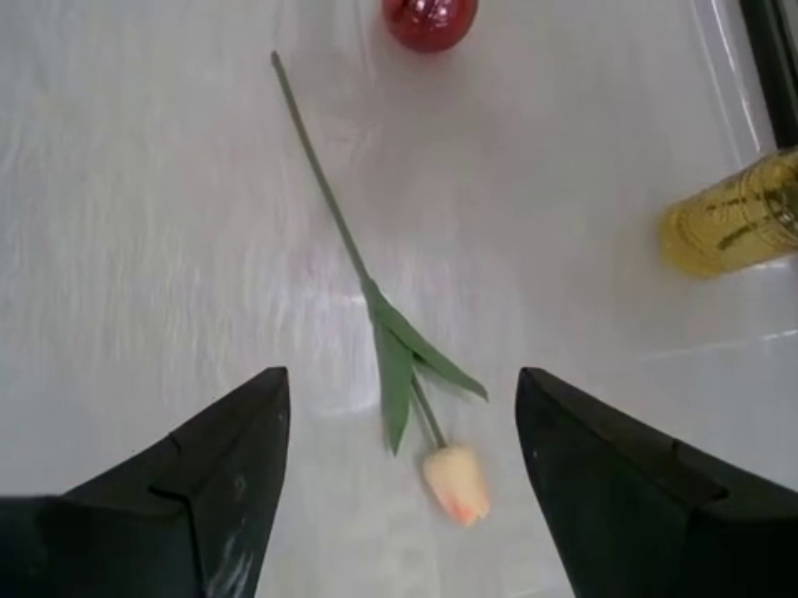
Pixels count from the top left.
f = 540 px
Q: How far in front of the tool tip does the red vase at pixel x=419, y=27 sit along the approach axis, ignoring sideways offset? In cm, please. No need to be exact. Number only.
A: 33
Q: Q: in the gripper's own frame, how should the end effector translate to align with the red vase at pixel x=419, y=27? In cm, please. No need to be exact.
A: 4 right, then 10 up
Q: What tool-frame translation puts the tip on the green stem at pixel x=419, y=392? In cm, please. No need to be exact.
A: 3 right, then 13 down, then 22 forward
